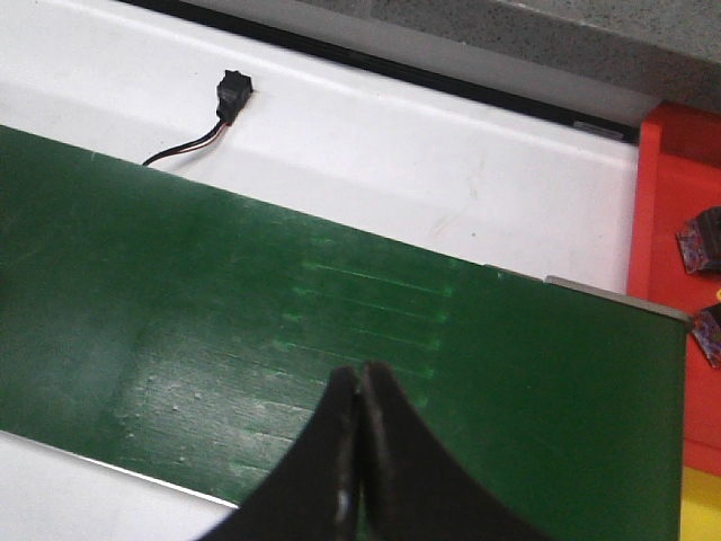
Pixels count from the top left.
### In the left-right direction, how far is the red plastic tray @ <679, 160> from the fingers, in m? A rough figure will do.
Roughly 0.24 m right.

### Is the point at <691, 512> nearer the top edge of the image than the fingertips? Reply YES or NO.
NO.

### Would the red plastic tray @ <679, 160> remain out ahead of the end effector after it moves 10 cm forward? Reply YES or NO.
YES

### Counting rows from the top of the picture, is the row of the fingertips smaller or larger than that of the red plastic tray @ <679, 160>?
The row number is larger for the fingertips.

